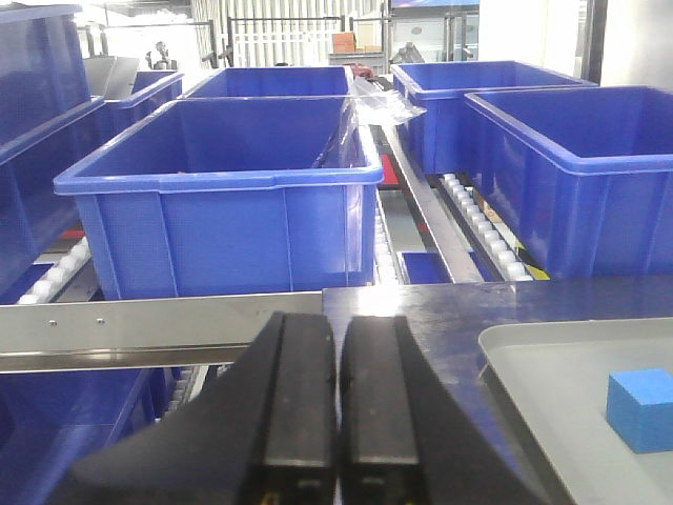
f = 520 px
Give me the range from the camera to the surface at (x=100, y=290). Maybe 0.645 metres.
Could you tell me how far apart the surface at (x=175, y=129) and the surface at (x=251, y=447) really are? approx 0.926 metres
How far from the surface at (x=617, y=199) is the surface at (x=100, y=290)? Close to 0.612 metres.
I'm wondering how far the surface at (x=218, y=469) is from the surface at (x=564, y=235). About 0.608 metres, straight-line.
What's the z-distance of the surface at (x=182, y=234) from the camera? It's 0.581 metres away.
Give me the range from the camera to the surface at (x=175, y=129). Close to 0.934 metres.
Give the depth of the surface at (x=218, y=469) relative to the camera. Estimated at 0.063 metres.
